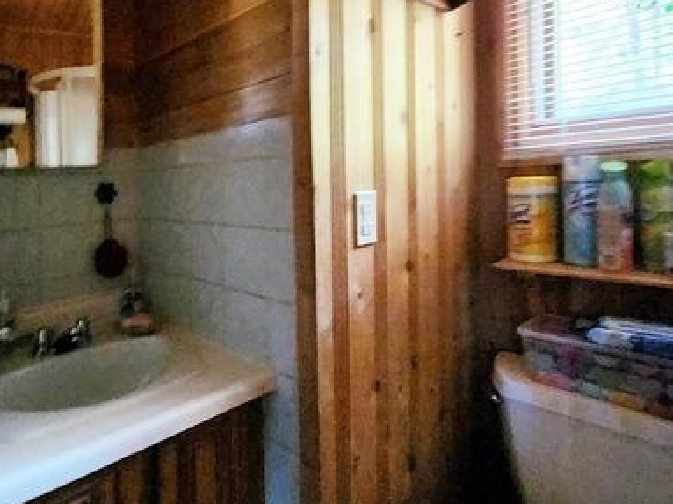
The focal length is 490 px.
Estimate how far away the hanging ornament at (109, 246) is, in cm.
147.0
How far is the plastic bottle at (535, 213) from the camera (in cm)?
112.8
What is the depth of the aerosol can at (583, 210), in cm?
106.8
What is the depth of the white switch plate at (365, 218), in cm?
101.5
